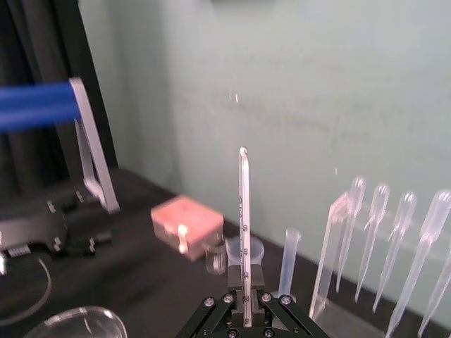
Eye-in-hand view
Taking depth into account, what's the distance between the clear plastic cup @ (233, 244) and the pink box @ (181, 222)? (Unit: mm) 118 millimetres.
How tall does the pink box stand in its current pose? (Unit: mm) 52 millimetres.
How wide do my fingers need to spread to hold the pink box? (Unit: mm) 100 millimetres.
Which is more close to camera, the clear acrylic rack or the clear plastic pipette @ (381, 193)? The clear plastic pipette.
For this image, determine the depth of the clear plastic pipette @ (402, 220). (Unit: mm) 267 millimetres.
